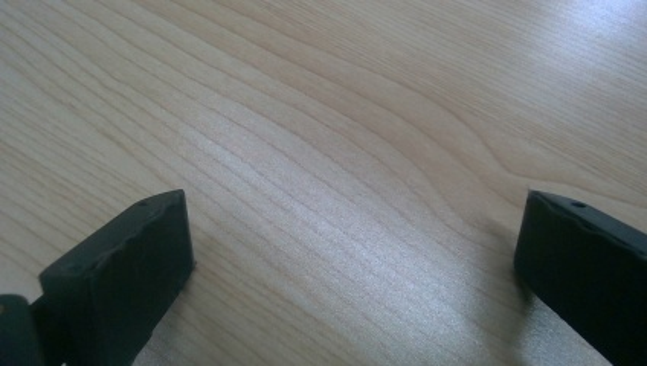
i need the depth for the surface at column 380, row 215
Close to 10.3 cm.

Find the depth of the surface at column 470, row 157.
11.2 cm, roughly.

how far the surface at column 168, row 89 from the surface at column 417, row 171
roughly 9.6 cm

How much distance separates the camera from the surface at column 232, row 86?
Depth: 12.6 cm.

